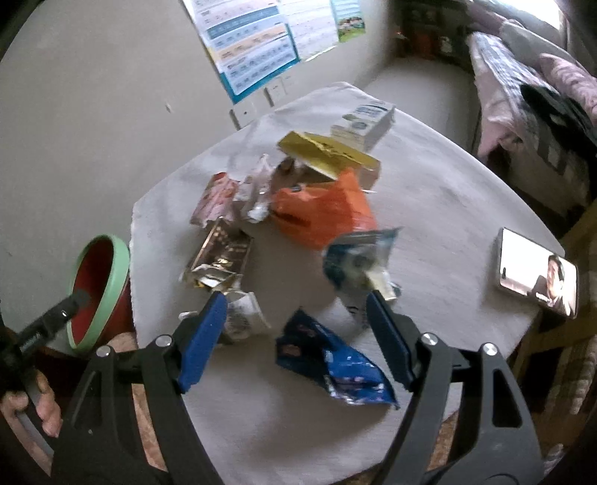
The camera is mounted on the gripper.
- What's the depth to the spot at (347, 128)? Answer in millimeters.
- 277 millimetres, roughly.
- Give me the range from the camera to the spot at (246, 101). Answer in millimeters.
- Somewhere near 676 millimetres.
- distance camera the spot at (358, 409)
Answer in millimeters.
- It's 149 millimetres away.
- The spot at (414, 353) or the spot at (366, 293): which one is nearer the camera?
- The spot at (414, 353) is closer.
- Along the viewing direction, how far away is the spot at (384, 199)? Answer in millimeters.
- I'd say 251 millimetres.
